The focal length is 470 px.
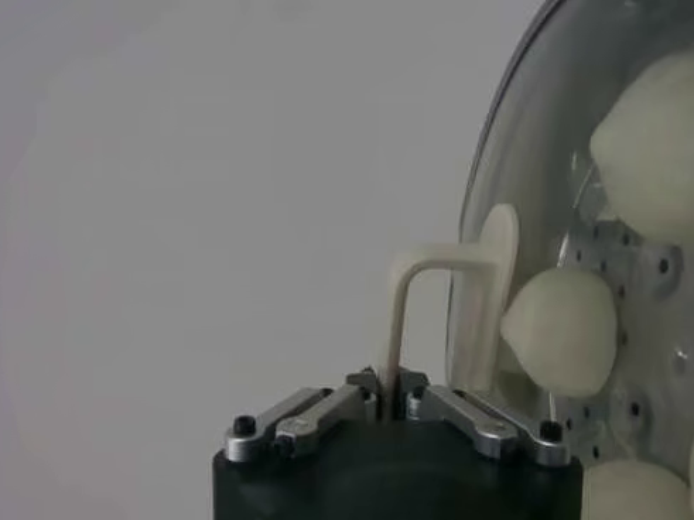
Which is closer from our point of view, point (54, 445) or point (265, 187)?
point (265, 187)

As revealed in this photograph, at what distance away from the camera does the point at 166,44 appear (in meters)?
0.426

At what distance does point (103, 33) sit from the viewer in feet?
1.387

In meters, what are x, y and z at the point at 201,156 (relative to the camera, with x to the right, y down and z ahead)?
(-0.138, -0.099, 0.449)

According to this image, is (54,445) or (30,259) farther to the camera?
(54,445)

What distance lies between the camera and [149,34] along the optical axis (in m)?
0.423

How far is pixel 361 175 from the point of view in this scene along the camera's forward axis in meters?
0.457

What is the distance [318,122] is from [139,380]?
32.8 centimetres

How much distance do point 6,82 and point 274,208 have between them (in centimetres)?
26.3

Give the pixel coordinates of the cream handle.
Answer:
(399, 314)

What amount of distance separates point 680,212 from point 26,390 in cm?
58.9

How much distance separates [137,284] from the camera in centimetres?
47.6

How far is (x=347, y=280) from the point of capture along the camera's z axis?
1.579 ft

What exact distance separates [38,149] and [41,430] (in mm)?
297

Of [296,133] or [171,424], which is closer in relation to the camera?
[296,133]

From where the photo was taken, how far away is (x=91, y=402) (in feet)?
1.656

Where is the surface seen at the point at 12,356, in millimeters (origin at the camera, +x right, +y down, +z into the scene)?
(-344, 100, 489)

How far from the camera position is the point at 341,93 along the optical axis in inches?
17.32
